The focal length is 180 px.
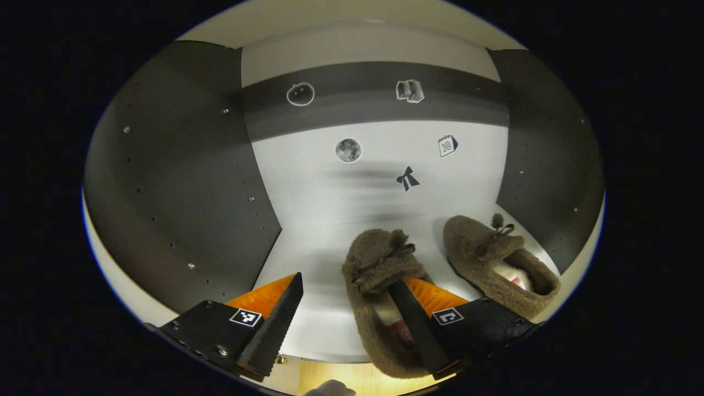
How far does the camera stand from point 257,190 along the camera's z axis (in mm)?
254

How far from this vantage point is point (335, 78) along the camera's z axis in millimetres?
191

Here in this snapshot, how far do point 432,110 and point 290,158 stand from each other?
23.6 centimetres

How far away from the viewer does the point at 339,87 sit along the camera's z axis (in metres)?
0.199

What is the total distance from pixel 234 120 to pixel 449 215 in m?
0.415

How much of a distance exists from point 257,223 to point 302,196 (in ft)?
0.301

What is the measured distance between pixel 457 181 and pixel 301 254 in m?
0.310

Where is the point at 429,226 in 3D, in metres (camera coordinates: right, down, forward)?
(0.141, 0.053, 0.292)

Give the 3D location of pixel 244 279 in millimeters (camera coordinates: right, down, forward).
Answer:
(-143, 120, 181)

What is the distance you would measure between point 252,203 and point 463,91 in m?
0.401

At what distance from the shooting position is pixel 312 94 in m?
0.203

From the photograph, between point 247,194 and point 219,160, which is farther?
point 247,194

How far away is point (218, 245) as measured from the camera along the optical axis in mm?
151

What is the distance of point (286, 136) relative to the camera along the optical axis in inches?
9.23

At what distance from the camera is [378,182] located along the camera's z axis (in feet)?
0.916

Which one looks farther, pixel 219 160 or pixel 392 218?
pixel 392 218

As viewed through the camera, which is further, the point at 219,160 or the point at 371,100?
the point at 371,100

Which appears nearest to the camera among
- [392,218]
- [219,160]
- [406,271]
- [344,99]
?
[406,271]

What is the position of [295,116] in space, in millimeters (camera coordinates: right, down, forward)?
(-81, -138, 219)

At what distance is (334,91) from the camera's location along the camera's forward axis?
20.3cm

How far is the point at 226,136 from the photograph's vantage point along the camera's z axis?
17.4cm

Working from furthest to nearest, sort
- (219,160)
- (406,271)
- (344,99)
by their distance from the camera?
(344,99), (219,160), (406,271)

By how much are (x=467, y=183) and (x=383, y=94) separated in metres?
0.236
